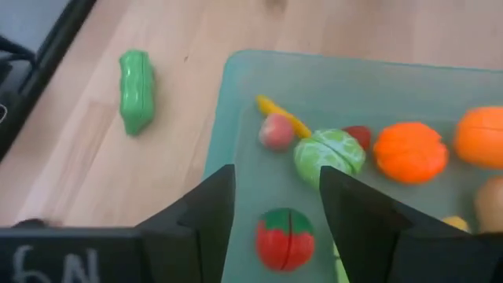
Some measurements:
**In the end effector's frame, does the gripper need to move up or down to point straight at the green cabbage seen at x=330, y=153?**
down

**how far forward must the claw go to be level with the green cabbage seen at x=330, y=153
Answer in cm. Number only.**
8.3

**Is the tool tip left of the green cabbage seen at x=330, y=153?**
Yes.

